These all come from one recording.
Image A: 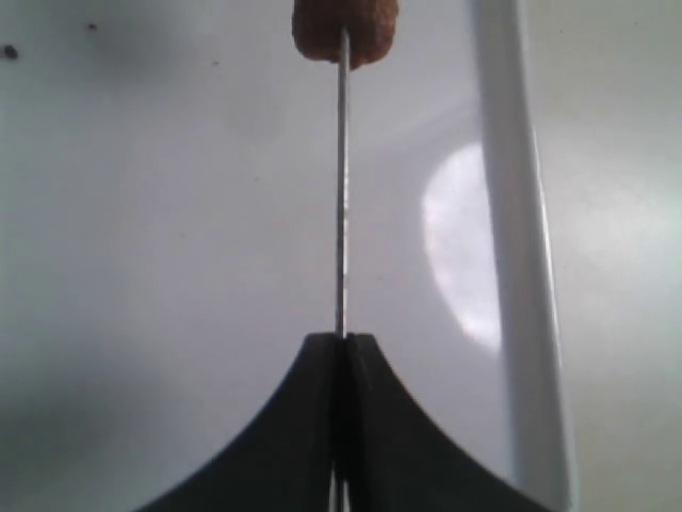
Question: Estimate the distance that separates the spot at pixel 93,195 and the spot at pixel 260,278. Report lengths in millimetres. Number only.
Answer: 48

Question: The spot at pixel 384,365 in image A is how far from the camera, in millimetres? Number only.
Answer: 101

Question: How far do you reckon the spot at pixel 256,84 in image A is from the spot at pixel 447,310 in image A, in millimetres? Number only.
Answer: 96

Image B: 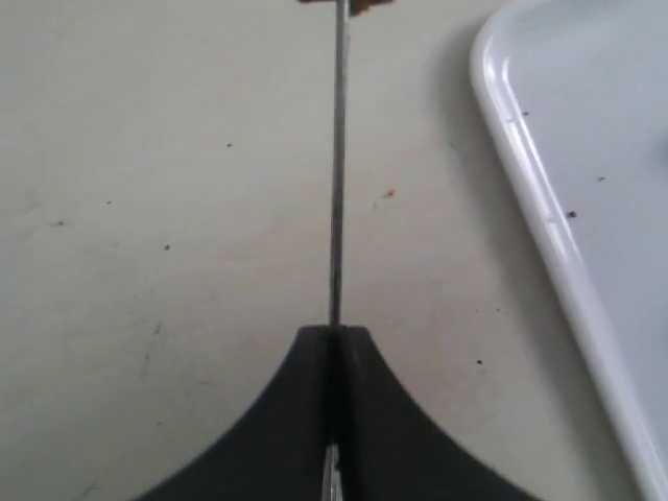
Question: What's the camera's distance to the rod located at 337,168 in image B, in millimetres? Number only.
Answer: 223

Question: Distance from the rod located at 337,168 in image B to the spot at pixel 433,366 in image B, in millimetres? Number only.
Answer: 95

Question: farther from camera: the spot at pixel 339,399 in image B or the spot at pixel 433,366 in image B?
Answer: spot at pixel 433,366 in image B

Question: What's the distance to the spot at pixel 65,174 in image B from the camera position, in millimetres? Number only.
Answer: 216

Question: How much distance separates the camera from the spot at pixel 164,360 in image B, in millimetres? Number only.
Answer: 216

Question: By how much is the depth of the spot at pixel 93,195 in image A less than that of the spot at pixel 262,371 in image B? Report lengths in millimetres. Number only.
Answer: 87

